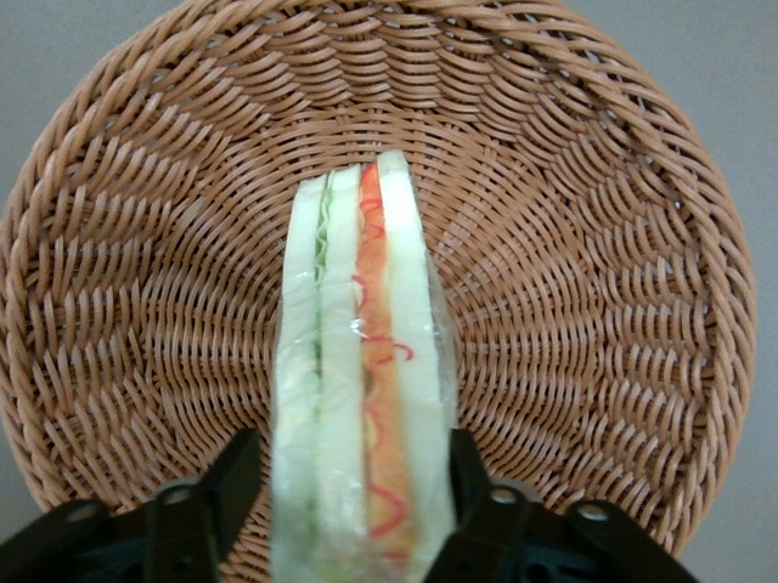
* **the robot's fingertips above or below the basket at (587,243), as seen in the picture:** below
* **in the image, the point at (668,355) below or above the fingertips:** above
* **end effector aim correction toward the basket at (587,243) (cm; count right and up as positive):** 10.1, 6.8
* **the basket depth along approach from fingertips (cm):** 6.1
